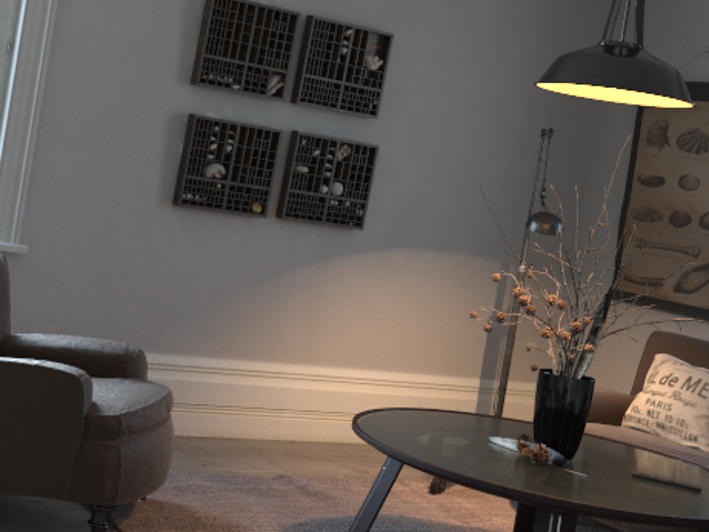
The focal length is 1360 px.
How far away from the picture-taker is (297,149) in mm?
6312

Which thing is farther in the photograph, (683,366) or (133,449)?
(683,366)

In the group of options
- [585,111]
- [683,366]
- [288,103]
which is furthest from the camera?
[585,111]

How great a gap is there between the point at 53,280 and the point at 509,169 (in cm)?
256

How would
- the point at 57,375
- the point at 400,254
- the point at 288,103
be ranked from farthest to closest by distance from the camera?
the point at 400,254 > the point at 288,103 > the point at 57,375

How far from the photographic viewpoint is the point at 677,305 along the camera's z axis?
684 cm

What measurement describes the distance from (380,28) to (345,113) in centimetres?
47

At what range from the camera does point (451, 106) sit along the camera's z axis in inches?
270

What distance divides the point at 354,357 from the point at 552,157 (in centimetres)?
155

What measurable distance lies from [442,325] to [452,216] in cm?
56

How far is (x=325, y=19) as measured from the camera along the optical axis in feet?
20.5

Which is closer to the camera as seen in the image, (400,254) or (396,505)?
(396,505)

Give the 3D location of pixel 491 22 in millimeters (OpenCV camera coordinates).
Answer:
(688, -1231, 6924)

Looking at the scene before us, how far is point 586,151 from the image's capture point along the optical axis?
7421mm

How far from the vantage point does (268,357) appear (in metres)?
6.45

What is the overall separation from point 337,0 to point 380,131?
68cm

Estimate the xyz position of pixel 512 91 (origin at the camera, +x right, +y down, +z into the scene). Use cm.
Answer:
(81, -90, 707)

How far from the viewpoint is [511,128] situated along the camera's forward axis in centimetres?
710

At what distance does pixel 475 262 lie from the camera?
23.3 feet

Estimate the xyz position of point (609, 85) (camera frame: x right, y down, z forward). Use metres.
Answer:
(0.77, -0.55, 4.21)

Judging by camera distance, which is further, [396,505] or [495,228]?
[495,228]

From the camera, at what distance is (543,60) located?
7156 millimetres

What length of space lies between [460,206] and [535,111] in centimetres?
67
